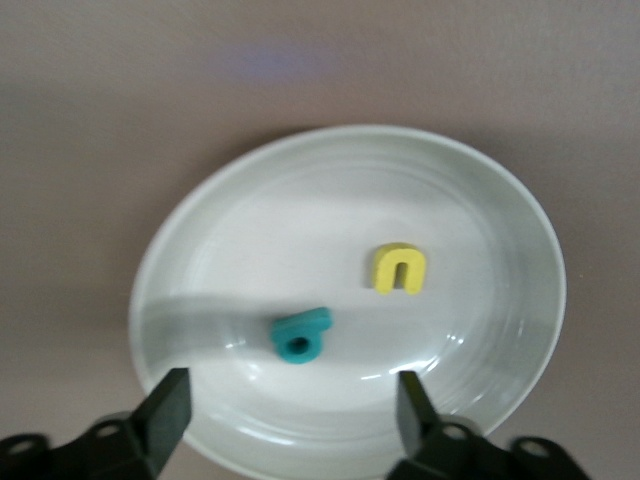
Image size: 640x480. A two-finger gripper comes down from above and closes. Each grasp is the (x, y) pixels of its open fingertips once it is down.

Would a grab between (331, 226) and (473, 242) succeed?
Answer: No

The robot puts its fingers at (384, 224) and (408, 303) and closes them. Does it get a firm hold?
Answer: No

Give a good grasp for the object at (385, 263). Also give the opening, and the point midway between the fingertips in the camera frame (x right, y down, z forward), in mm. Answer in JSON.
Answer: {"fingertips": [[350, 265], [442, 266]], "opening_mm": 46, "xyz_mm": [36, 12, 186]}

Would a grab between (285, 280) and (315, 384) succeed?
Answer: Yes

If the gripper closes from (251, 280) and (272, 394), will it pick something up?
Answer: No

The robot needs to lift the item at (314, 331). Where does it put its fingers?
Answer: [[271, 306], [326, 360]]

